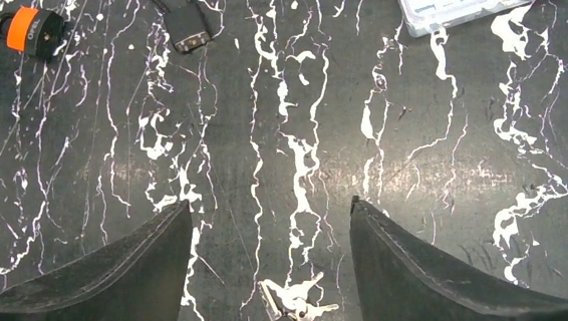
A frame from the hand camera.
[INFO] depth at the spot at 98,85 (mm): 399
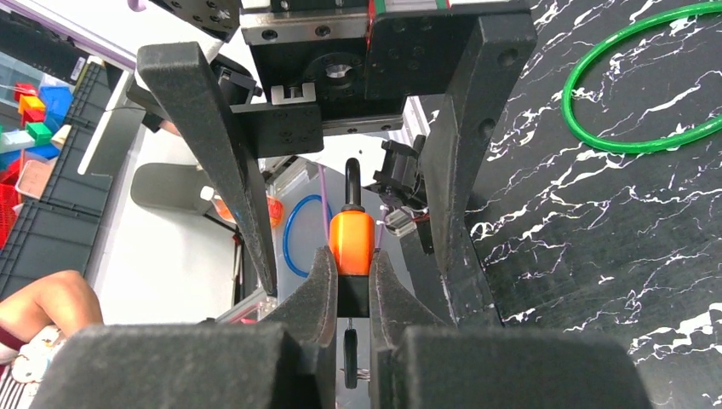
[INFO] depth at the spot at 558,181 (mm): 487
